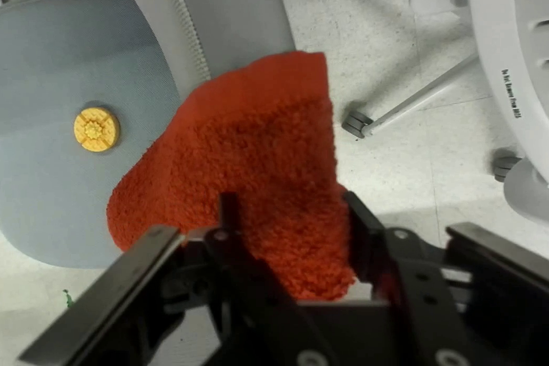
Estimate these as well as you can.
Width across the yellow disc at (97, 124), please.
It measures about 0.075 metres.
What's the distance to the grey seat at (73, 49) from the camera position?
It's 0.606 metres away.
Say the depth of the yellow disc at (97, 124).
Around 0.613 metres.
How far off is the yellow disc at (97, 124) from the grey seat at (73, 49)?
Estimated: 0.122 metres.
